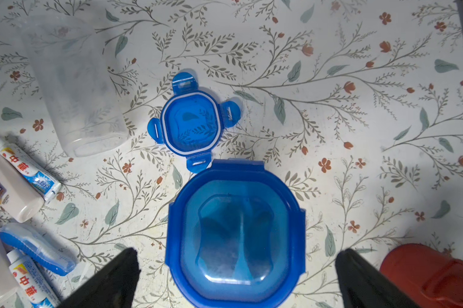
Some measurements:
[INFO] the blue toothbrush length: 10.7 centimetres.
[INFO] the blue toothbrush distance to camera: 26.0 centimetres.
